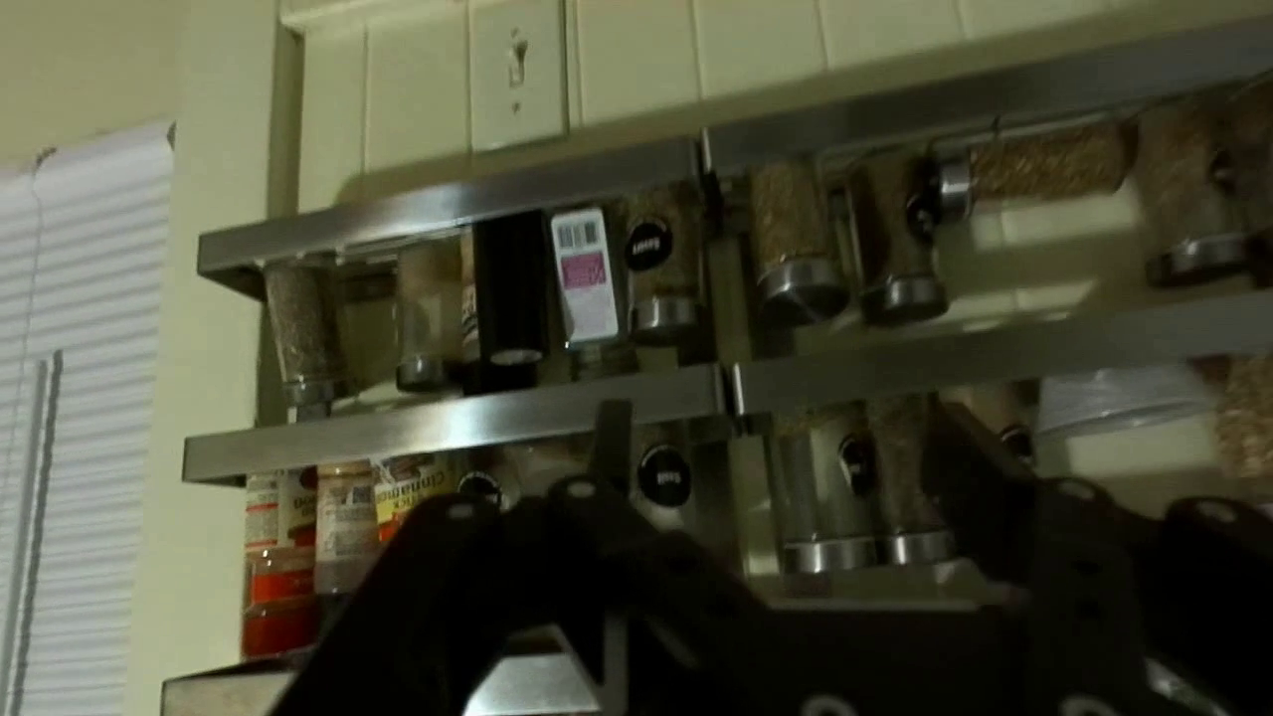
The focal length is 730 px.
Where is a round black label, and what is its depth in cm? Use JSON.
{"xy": [665, 475], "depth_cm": 34.6}
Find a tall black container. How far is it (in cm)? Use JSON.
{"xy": [511, 289], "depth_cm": 39.6}
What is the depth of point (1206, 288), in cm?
36.5
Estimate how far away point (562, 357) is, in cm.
43.6
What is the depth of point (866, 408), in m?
0.34
